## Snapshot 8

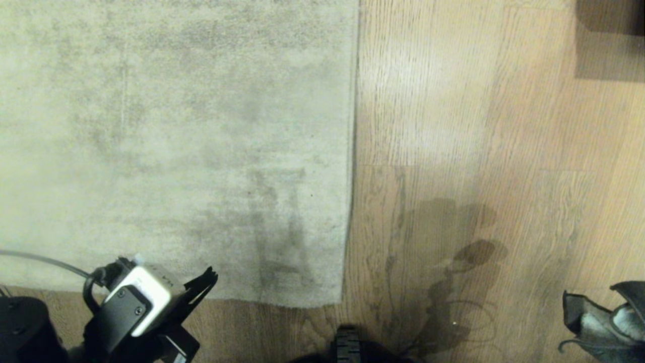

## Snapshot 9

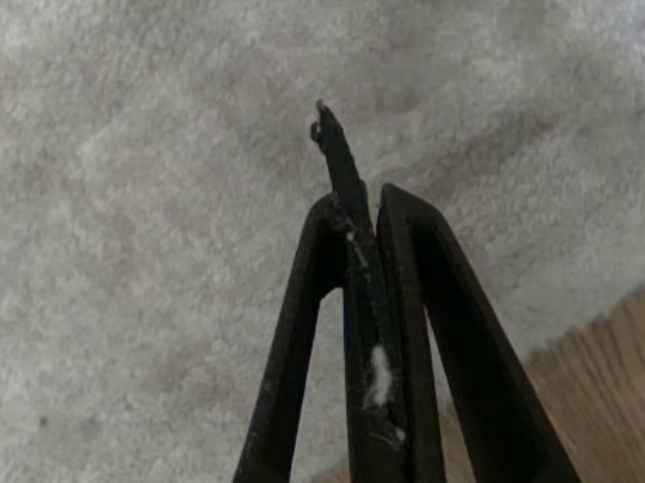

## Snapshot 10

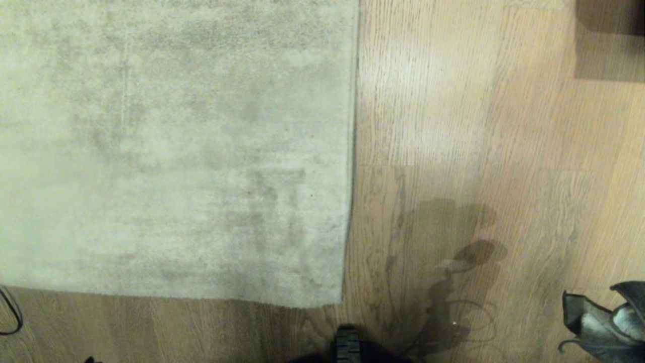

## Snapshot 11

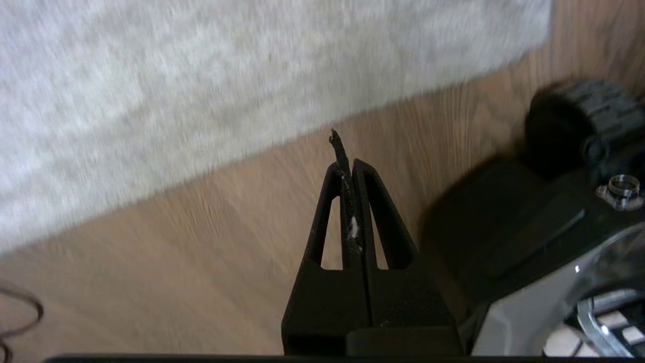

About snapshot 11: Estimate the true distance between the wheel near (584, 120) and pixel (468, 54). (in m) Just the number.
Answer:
0.159
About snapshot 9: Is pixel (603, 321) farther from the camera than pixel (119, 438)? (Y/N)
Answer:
Y
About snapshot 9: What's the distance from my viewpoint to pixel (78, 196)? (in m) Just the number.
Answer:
0.327
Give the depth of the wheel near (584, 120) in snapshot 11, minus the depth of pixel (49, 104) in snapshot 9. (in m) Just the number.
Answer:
0.075
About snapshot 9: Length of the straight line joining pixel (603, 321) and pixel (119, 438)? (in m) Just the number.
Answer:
0.242
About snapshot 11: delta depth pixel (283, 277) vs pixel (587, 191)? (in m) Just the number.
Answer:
0.311
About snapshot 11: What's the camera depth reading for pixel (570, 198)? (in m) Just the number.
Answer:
0.317
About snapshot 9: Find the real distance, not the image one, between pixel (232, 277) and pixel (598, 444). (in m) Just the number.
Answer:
0.241
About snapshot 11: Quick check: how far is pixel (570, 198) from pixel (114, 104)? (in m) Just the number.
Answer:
0.487
